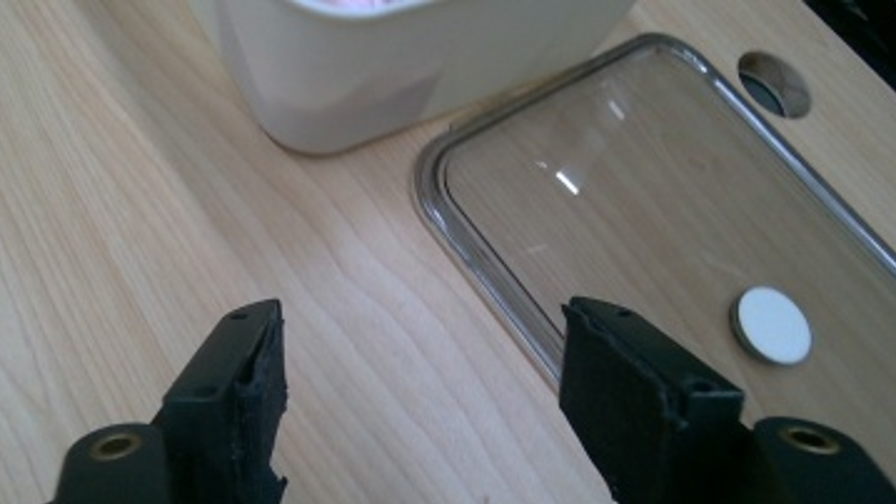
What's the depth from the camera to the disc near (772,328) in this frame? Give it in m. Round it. 0.24
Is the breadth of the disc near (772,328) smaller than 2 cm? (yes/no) No.
